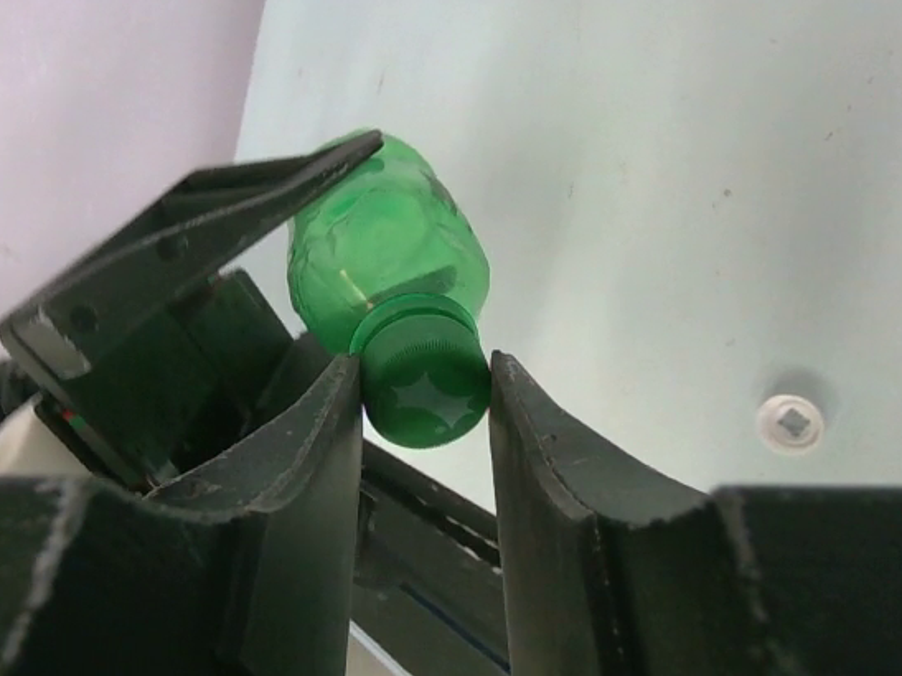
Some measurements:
Is the green bottle under 3 centimeters wide? Yes or no? No.
To get to the green cap located at <427, 376>, does the green bottle need to travel up or down in the frame? Down.
